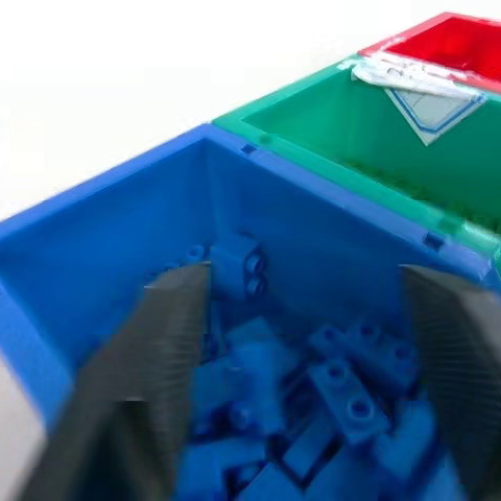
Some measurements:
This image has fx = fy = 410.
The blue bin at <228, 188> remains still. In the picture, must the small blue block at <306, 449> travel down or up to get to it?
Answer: up
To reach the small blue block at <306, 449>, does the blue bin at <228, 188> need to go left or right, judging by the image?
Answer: right
